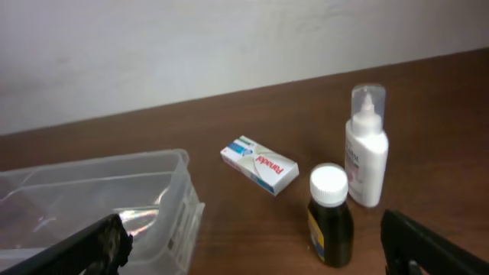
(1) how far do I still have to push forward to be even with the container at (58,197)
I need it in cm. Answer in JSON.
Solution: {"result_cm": 25}
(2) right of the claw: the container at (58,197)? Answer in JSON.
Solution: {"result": false}
